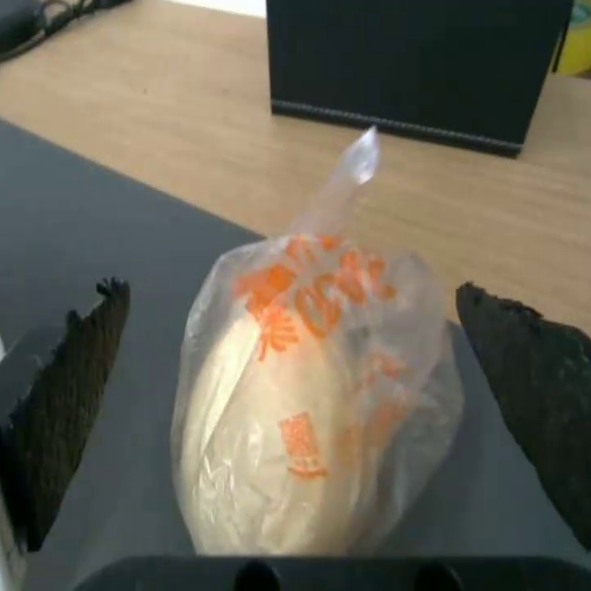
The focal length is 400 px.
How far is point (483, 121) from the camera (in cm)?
29.7
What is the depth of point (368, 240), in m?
0.260
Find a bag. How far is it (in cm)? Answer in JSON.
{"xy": [318, 407], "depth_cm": 12.4}
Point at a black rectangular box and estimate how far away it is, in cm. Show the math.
Location: (441, 71)
Endpoints: (270, 77), (544, 77)
Span in pixels = 544 − 270 = 274 px
Physical span ≈ 20.4 cm
Distance from the camera = focal length × physical span ÷ span in pixels = 400 × 20.4 ÷ 274 = 29.8 cm
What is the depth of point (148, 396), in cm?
21.0
